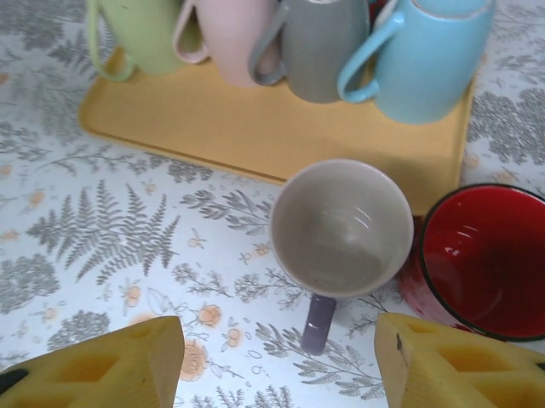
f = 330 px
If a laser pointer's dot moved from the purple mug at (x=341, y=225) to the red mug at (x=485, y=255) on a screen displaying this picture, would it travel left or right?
Right.
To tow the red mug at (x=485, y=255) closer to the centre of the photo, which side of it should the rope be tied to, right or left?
Left.
